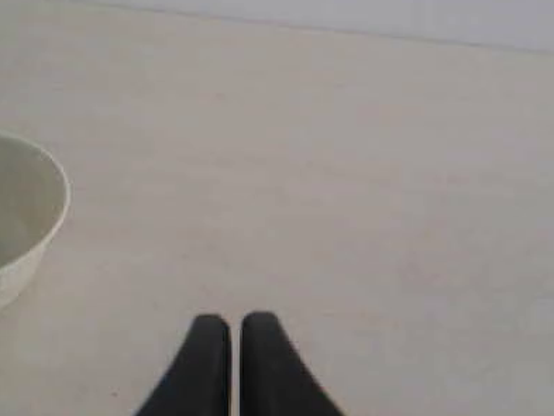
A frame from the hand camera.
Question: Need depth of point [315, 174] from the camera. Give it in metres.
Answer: 0.475 metres

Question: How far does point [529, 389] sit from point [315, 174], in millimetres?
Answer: 192 millimetres

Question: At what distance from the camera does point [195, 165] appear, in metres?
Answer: 0.462 metres

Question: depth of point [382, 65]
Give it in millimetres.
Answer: 626 millimetres

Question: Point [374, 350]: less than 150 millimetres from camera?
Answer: no

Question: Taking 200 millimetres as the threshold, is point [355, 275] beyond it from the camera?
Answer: yes

